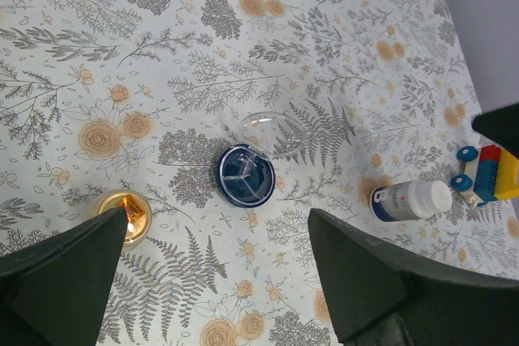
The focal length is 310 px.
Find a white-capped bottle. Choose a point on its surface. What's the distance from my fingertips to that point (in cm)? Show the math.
Where the fingertips would meet: at (216, 215), depth: about 14.9 cm
White-capped bottle: at (411, 200), depth: about 38.3 cm
Forward = object depth - fingertip depth = 38.3 - 14.9 = 23.4 cm
Right of the fingertips: about 24.0 cm
Down from the fingertips: about 1.1 cm
Total distance = sqrt(forward^2 + right^2 + down^2) = sqrt(23.4^2 + 24.0^2 + 1.1^2) = 33.5 cm
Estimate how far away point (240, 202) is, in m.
0.345
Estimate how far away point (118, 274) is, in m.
0.293
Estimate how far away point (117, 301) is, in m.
0.288
